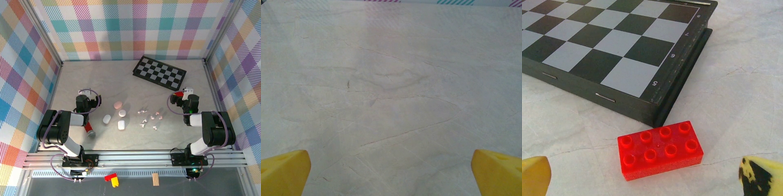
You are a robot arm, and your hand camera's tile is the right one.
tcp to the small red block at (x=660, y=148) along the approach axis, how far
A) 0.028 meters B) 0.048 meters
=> B
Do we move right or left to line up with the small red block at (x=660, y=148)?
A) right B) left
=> A
